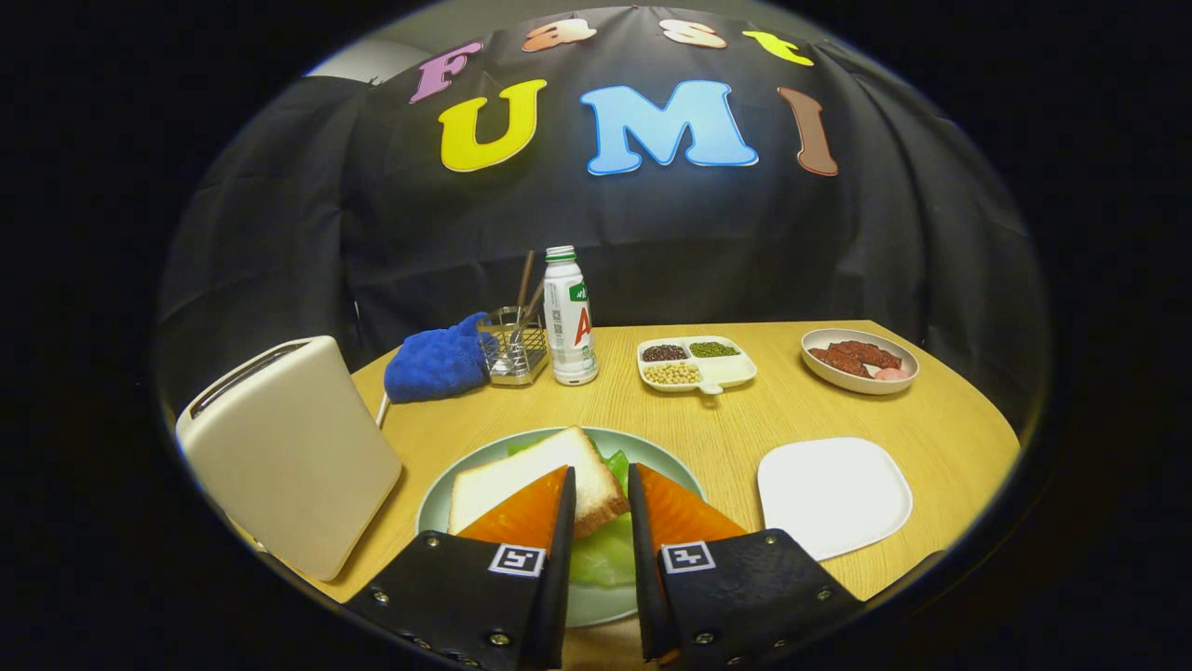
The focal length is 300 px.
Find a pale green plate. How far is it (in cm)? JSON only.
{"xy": [672, 466], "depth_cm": 22.0}
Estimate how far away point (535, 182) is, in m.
0.57
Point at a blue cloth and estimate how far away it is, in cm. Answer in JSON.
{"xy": [438, 361], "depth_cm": 40.0}
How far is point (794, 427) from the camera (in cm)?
27.9
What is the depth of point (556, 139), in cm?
51.7
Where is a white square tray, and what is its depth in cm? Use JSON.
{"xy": [834, 499], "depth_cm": 16.2}
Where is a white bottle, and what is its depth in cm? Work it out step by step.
Location: (569, 317)
Opposite edges: (544, 319), (589, 313)
Span in the image = sqrt((589 - 544)**2 + (319 - 313)**2) = 45 px
Real span ~ 6.1 cm
Depth = focal length * real span / span in the image = 300 * 6.1 / 45 = 40.7 cm
